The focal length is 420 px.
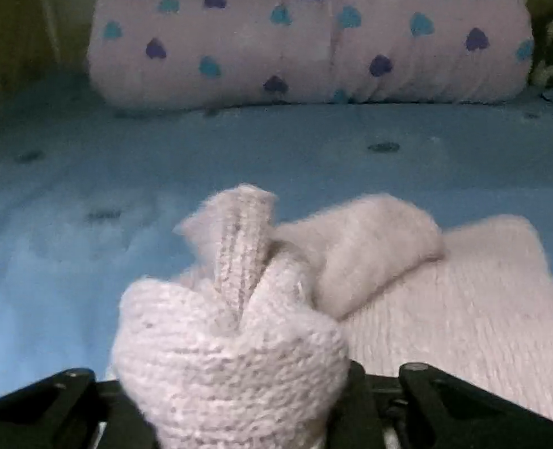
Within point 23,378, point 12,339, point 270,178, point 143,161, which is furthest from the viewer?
point 143,161

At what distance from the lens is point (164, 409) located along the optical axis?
0.071 m

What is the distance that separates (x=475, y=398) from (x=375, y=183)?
374mm

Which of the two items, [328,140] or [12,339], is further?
[328,140]

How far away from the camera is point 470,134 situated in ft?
1.881

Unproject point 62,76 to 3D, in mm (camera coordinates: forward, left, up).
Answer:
(1307, 753, 542)

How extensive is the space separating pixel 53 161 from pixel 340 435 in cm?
68.8

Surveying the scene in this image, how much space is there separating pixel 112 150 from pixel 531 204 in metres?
0.584

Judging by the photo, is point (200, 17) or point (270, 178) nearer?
point (270, 178)

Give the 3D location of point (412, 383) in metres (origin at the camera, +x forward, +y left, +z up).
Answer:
(0.084, -0.030, -0.034)

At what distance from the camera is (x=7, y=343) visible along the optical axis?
24.3 centimetres

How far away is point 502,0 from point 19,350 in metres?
0.828

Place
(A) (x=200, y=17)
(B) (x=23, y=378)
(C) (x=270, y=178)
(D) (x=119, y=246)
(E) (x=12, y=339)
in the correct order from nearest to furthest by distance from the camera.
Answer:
(B) (x=23, y=378) → (E) (x=12, y=339) → (D) (x=119, y=246) → (C) (x=270, y=178) → (A) (x=200, y=17)

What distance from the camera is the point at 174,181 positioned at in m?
0.483

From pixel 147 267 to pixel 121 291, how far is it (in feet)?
0.110

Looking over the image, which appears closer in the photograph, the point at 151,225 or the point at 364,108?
the point at 151,225

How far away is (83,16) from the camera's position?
1254mm

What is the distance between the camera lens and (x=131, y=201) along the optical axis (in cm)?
43.9

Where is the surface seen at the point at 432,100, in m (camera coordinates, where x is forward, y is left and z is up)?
(0.724, -0.292, 0.230)

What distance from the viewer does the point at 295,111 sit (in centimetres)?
72.0

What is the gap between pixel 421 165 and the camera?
47.7 centimetres

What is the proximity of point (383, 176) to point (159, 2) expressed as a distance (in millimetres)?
541

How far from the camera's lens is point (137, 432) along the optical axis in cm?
6.4
